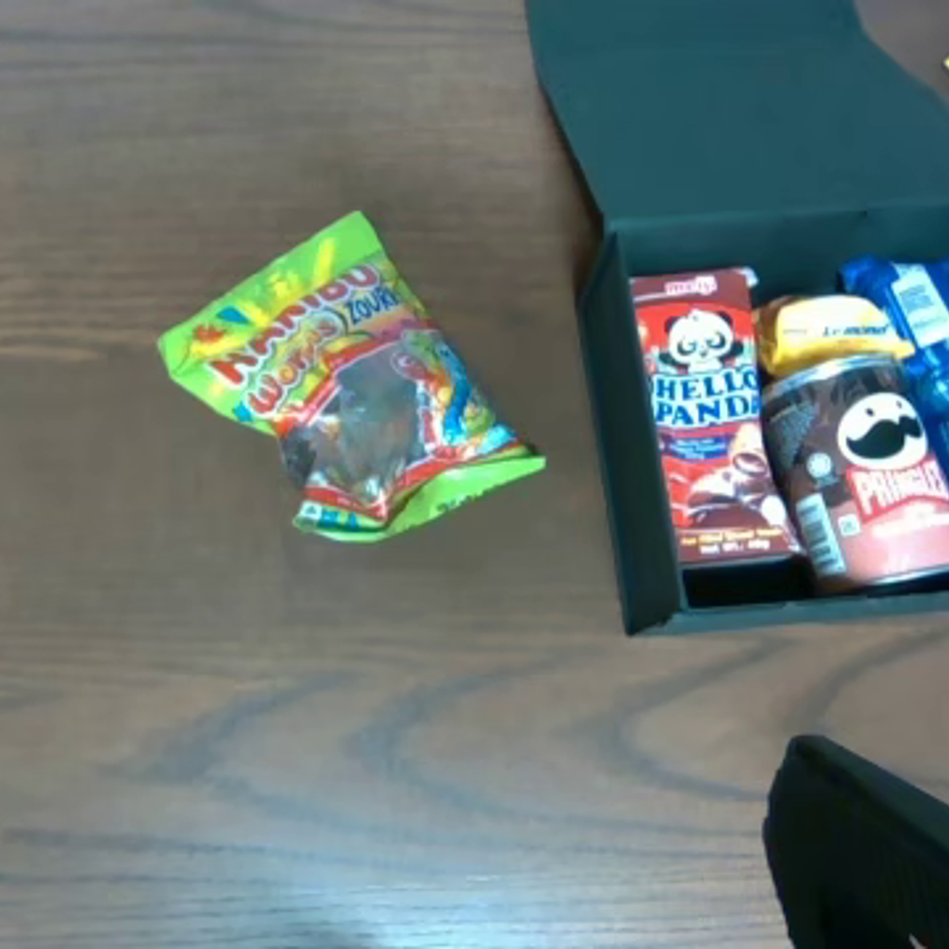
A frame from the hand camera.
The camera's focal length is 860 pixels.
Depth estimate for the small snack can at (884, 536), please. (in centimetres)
36.2cm

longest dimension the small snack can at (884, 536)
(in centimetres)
10.3cm

